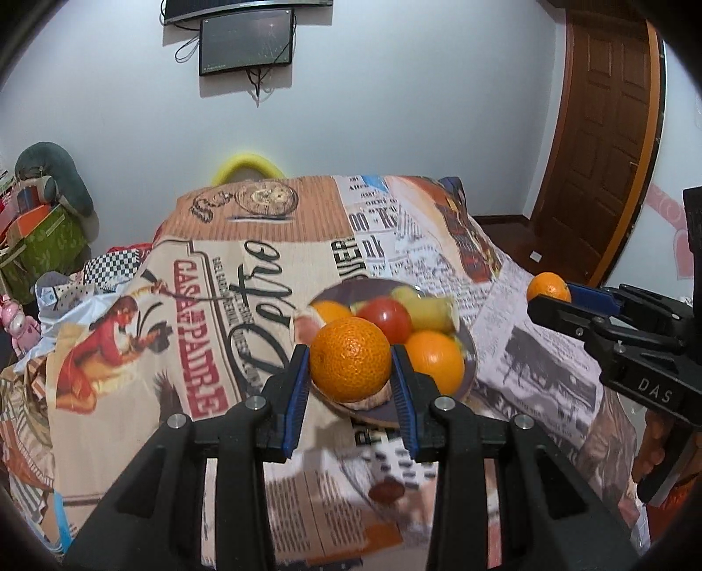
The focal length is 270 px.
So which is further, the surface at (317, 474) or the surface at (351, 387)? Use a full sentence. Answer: Given the surface at (317, 474) and the surface at (351, 387), the farther one from the lens is the surface at (317, 474).
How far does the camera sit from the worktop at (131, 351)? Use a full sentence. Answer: The distance from the camera to the worktop at (131, 351) comes out to 8.6 inches.
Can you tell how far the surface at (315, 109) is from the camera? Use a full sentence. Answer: The depth at the surface at (315, 109) is 41.4 inches.
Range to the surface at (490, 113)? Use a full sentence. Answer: In this image, the depth of the surface at (490, 113) is roughly 50.1 inches.
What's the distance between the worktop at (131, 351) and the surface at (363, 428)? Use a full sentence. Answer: The worktop at (131, 351) and the surface at (363, 428) sit about 10.2 inches from each other.
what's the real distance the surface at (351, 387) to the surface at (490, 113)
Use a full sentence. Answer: The real-world distance between the surface at (351, 387) and the surface at (490, 113) is approximately 71.6 inches.
